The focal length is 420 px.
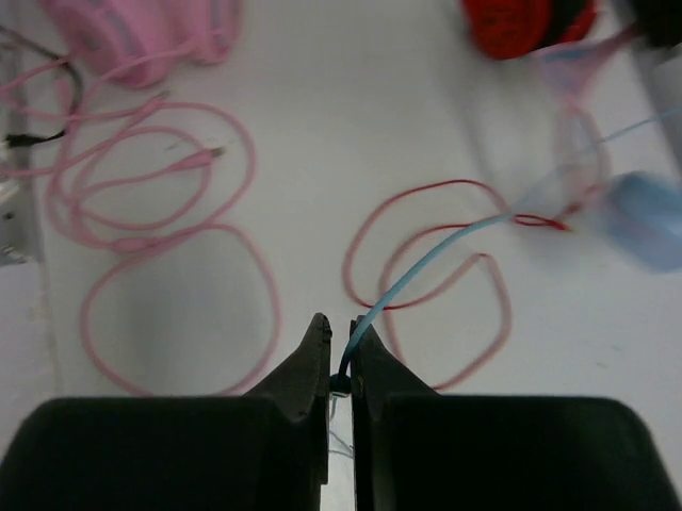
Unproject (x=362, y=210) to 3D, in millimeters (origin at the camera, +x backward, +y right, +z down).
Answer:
(-412, 16, -47)

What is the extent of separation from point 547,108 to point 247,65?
1.139ft

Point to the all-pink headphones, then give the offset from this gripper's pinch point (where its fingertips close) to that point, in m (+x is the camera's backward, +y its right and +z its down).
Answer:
(128, 32), offset (-0.168, -0.164, -0.196)

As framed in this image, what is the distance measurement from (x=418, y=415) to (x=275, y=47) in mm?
468

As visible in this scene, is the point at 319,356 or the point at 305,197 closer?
the point at 319,356

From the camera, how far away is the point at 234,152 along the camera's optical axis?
0.396m

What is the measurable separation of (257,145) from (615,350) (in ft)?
1.394

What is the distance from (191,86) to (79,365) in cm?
26.8

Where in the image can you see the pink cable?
(171, 104)

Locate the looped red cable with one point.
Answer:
(442,184)

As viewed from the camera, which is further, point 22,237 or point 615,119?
point 615,119

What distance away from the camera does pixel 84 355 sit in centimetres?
32.9

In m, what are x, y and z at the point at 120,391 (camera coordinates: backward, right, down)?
(-0.329, -0.178, 0.105)

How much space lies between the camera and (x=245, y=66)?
1.376 feet

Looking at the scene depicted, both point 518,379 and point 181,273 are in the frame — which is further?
point 518,379

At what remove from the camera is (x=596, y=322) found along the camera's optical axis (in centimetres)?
44.1

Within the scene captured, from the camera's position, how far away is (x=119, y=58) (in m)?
0.325

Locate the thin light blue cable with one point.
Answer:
(426, 261)

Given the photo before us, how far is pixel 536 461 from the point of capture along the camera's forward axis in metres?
0.031

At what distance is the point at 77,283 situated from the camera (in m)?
0.340

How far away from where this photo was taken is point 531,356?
1.361 feet
